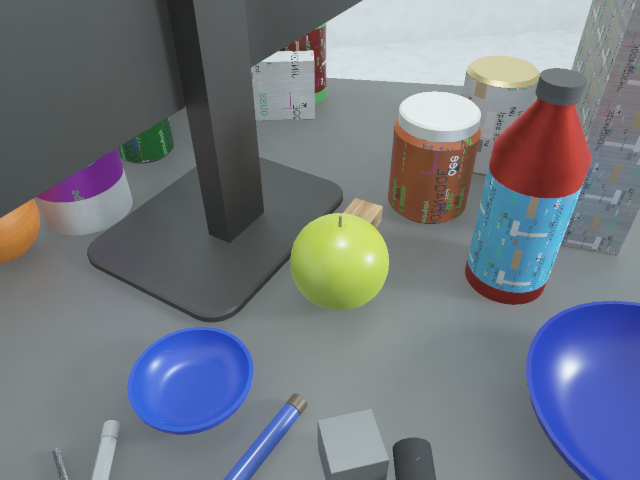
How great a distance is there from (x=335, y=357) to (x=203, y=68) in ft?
0.780

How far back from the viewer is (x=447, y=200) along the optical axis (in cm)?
52.2

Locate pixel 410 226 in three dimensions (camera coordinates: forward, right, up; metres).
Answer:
(0.544, 0.090, 0.013)

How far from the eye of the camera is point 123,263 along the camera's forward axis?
1.612 feet

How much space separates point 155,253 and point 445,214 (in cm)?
27.6

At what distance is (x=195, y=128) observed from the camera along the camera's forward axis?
0.443 meters

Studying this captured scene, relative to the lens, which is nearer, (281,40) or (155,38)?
(155,38)

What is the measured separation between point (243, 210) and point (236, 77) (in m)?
0.127

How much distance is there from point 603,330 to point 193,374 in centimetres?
30.8

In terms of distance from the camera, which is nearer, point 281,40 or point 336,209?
point 281,40

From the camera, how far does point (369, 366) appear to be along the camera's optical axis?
0.417 metres

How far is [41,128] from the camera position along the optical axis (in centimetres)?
33.4

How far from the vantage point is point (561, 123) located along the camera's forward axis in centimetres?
37.3

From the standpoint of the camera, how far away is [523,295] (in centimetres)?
45.7

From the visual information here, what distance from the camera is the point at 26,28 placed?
1.001 ft

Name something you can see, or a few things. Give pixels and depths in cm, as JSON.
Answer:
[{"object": "bolt", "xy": [60, 464], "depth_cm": 35.4}, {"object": "bottle", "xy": [530, 193], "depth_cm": 39.2}]

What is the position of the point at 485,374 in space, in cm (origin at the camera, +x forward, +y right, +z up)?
(41.1, 12.4, -10.1)

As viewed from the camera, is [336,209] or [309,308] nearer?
[309,308]
